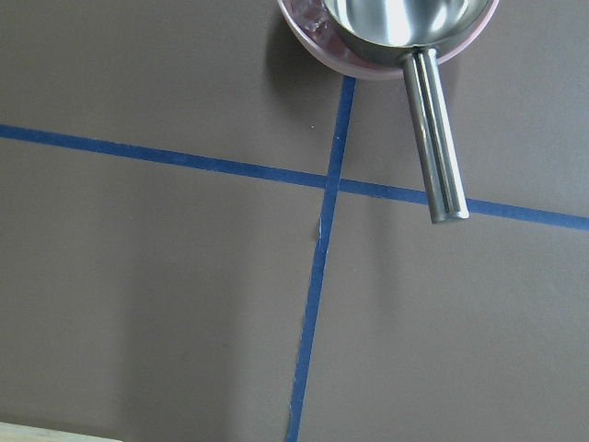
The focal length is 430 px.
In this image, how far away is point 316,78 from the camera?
33.6cm

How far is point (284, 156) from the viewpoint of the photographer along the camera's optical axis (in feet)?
1.100

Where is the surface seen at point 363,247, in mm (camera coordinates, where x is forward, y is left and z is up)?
(337, -54, -22)

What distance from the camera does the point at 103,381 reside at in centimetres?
33.4

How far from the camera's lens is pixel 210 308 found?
335 millimetres

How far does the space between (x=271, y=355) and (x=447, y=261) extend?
0.518 feet

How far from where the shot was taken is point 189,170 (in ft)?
1.097

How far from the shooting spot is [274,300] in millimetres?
336

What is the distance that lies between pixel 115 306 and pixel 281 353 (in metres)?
0.135

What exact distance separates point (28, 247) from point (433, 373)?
0.335 m

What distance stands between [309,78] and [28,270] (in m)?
0.267

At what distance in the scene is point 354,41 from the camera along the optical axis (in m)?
0.242

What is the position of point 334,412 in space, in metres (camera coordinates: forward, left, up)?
(0.337, -0.031, -0.153)

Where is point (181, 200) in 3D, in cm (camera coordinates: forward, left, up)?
(33.4, 8.9, 1.5)

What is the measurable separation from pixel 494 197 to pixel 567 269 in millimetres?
83

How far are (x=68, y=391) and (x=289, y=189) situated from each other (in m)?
0.236

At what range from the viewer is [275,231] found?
13.21 inches

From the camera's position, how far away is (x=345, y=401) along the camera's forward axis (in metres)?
0.337
